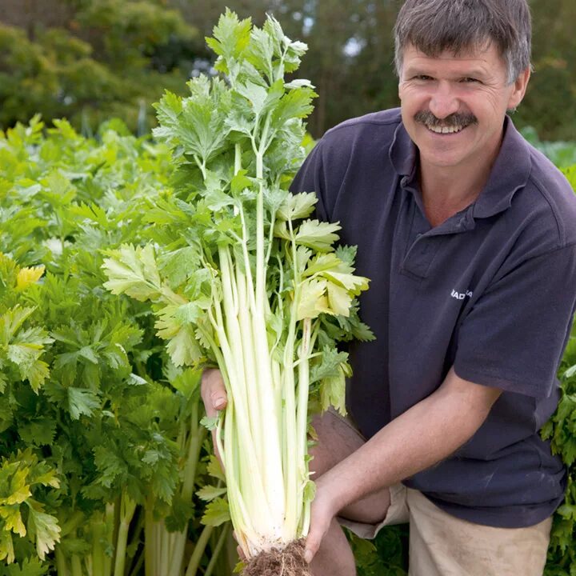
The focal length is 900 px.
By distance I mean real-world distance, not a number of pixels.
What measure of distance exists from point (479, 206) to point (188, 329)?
980 mm

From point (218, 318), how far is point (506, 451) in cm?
115

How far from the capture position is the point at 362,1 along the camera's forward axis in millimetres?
30875

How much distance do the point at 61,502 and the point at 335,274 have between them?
3.63 ft

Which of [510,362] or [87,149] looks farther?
[87,149]

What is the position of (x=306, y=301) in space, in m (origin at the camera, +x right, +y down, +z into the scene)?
(0.06, 0.04, 2.71)

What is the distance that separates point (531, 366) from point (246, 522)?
100cm

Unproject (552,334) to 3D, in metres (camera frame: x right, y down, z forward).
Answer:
(0.82, 0.14, 2.79)

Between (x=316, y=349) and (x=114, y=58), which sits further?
(x=114, y=58)

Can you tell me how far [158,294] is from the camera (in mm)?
2844

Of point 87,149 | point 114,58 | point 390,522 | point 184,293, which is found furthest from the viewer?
point 114,58

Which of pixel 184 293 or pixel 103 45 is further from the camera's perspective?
pixel 103 45

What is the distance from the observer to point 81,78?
1948cm

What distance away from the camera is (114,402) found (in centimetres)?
291

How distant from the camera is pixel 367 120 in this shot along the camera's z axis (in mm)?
3234

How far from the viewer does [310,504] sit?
2541 mm

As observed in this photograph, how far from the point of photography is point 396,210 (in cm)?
306

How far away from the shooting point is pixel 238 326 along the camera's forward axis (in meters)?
2.70

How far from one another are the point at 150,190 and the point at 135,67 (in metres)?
17.8

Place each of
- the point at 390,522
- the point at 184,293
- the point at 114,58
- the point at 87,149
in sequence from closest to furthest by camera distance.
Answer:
the point at 184,293, the point at 390,522, the point at 87,149, the point at 114,58

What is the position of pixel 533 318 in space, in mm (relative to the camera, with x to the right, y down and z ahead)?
(754, 95, 2777)

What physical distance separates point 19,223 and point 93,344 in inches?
39.8

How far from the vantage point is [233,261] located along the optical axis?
2.86 m
